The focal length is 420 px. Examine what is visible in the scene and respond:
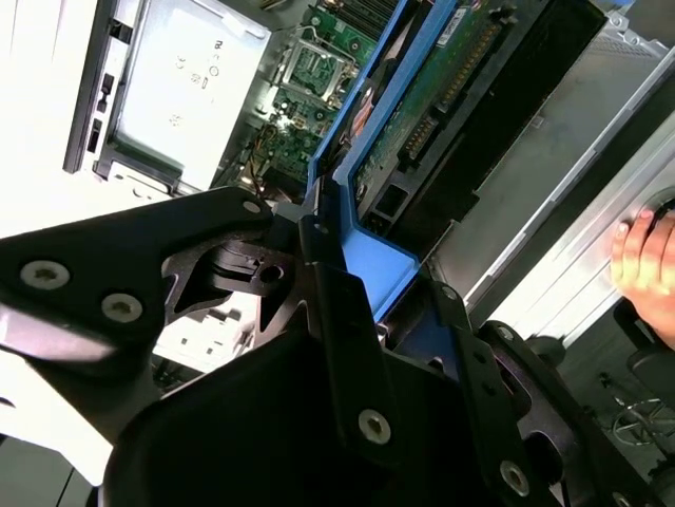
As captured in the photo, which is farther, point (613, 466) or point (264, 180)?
point (264, 180)

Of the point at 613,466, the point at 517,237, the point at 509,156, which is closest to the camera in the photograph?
the point at 613,466

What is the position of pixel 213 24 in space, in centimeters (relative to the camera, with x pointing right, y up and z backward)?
(-7.9, 14.7, -26.9)

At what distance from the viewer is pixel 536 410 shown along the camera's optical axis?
0.338 feet

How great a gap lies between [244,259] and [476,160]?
0.071m

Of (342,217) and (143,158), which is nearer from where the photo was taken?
(342,217)

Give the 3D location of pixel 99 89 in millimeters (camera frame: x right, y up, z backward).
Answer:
(-160, 110, -281)

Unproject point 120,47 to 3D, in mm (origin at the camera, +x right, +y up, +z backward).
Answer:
(-139, 133, -269)

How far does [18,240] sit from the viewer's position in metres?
0.068

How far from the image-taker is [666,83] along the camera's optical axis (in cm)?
26.7

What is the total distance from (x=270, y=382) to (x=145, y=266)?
0.031 m

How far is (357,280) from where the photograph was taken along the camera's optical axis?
99mm

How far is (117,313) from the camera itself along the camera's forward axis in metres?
0.066

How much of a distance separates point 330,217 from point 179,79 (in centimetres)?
21.3

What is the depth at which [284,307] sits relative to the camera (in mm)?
105

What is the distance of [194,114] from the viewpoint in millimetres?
298

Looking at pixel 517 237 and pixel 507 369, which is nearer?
pixel 507 369

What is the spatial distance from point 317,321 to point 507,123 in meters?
0.077

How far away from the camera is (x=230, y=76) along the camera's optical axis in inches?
11.22

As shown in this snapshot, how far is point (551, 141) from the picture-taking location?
0.372 m

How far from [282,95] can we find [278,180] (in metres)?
0.089

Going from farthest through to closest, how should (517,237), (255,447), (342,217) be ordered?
(517,237)
(342,217)
(255,447)

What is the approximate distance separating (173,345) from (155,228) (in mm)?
587
